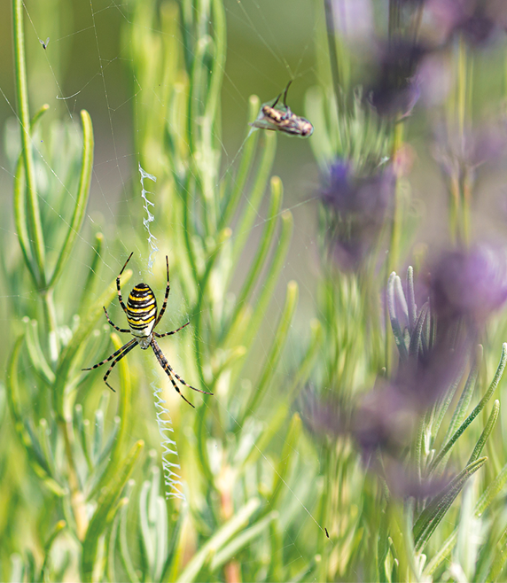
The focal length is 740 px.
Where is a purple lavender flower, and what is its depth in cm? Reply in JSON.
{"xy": [354, 211], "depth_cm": 19.5}
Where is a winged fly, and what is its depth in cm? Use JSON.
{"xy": [282, 118], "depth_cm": 22.6}
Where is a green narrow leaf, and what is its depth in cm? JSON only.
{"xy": [22, 206], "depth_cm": 17.8}
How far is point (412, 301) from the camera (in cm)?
16.0
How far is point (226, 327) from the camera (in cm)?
22.7
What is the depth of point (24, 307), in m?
0.226
